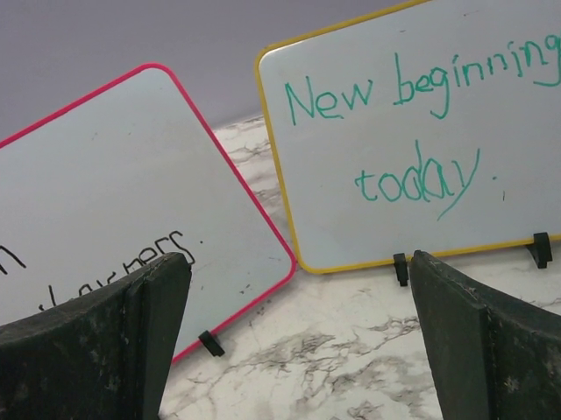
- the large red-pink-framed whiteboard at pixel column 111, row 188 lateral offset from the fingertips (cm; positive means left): +21
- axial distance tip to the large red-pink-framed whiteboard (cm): 21
